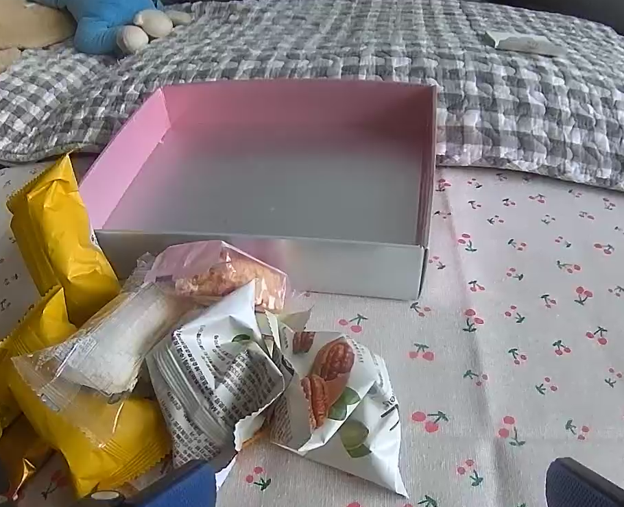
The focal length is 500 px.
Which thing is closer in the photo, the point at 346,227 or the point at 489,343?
the point at 489,343

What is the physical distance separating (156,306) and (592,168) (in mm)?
377

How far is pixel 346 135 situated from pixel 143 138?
179 mm

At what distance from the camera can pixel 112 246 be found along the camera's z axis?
1.038 ft

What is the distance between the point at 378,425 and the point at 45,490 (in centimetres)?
17.3

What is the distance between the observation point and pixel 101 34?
0.698 meters

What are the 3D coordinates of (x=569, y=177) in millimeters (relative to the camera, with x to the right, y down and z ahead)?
(222, -74, 408)

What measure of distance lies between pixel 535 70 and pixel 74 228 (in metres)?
0.427

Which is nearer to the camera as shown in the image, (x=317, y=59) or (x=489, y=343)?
(x=489, y=343)

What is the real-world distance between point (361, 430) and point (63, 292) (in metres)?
0.177

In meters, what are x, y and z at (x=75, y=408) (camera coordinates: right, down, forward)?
(-0.107, 0.064, 0.202)

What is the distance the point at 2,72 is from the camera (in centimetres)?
59.6

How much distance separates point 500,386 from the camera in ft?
0.828

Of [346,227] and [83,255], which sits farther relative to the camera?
[346,227]

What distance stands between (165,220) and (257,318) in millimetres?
180

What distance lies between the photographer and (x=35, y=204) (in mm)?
270

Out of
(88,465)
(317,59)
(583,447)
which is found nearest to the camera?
(88,465)

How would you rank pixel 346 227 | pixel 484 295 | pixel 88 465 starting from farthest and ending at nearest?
pixel 346 227 → pixel 484 295 → pixel 88 465

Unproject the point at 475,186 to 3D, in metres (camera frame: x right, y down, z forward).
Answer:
(0.135, -0.059, 0.413)

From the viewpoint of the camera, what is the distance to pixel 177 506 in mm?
99

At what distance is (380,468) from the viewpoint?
20.5 centimetres

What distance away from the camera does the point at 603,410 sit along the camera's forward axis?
234 mm

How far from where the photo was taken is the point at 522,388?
251 millimetres
